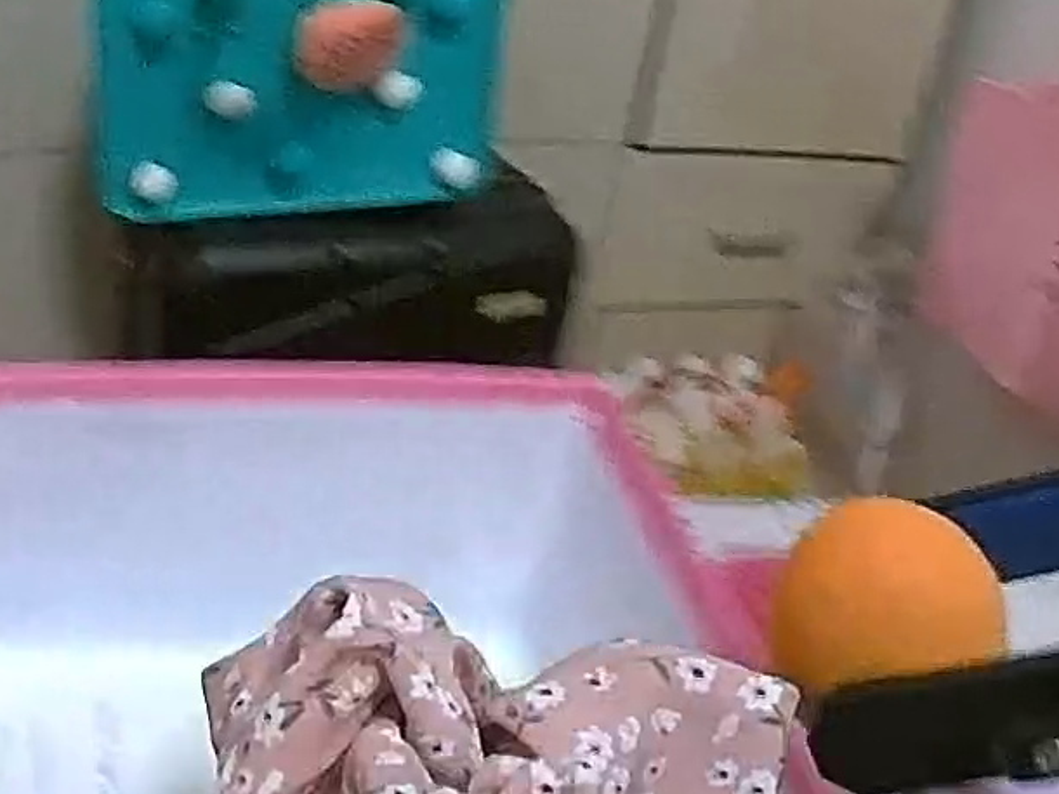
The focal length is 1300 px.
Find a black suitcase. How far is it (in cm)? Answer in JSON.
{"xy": [356, 278], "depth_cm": 93.8}
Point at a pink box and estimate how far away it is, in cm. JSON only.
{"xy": [247, 388], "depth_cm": 35.5}
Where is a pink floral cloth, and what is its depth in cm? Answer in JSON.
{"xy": [511, 772], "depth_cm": 14.4}
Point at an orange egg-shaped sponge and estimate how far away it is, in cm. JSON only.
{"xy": [889, 588], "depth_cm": 18.7}
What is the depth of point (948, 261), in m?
1.152
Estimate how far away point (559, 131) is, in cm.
116.9
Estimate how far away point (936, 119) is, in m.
1.269
